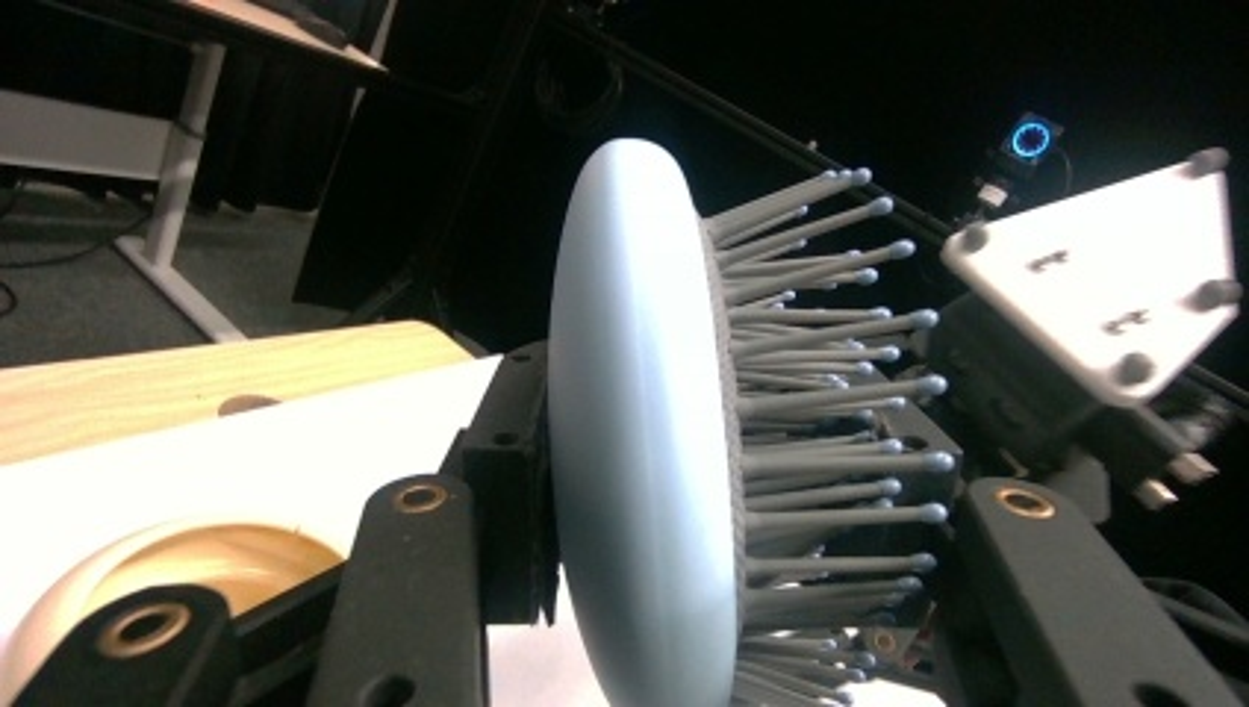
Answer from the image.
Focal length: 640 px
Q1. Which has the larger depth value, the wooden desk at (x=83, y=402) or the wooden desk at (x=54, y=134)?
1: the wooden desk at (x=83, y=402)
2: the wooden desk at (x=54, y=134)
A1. 2: the wooden desk at (x=54, y=134)

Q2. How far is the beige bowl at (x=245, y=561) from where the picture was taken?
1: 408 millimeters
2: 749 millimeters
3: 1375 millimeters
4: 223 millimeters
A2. 4: 223 millimeters

